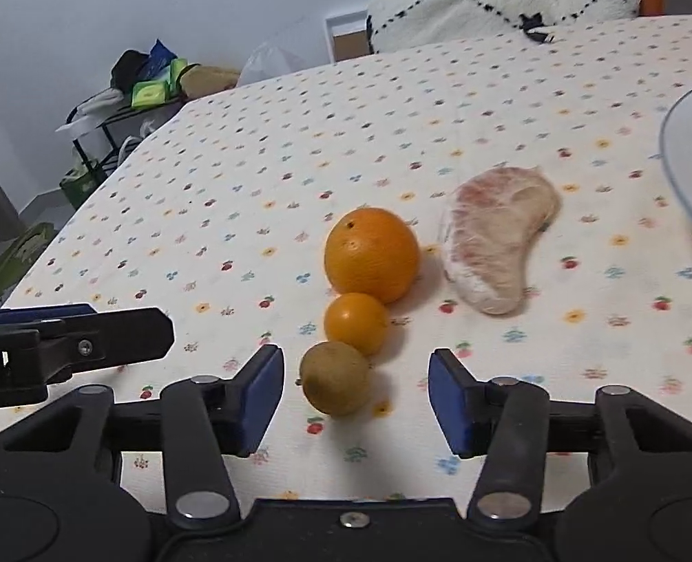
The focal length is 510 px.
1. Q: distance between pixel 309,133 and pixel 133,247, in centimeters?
15.8 centimeters
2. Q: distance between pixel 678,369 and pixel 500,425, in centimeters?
11.8 centimeters
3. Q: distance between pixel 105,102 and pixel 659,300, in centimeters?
206.1 centimeters
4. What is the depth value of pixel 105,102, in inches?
70.3 inches
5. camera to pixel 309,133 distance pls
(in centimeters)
38.6 centimeters
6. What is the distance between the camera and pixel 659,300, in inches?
7.0 inches
